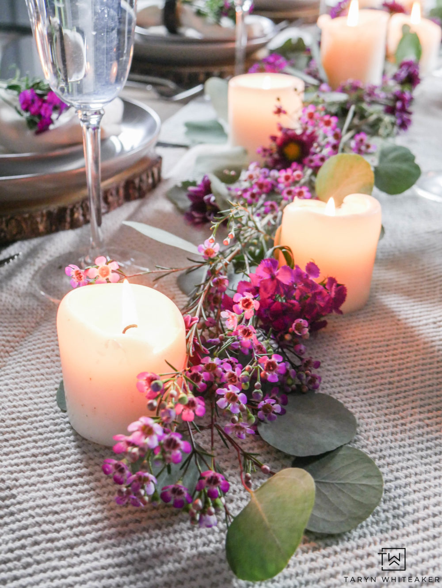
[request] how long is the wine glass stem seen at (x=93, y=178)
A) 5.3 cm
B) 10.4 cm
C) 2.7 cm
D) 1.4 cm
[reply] B) 10.4 cm
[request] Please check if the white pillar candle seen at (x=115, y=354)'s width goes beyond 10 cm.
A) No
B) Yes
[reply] A) No
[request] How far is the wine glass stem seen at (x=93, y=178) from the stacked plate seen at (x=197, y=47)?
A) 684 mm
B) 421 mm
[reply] B) 421 mm
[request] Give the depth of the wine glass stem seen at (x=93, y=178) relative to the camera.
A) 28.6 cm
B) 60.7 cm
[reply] B) 60.7 cm
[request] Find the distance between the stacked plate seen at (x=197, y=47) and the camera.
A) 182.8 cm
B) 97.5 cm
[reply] B) 97.5 cm
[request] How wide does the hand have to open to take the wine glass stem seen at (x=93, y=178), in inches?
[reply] 0.4 in.
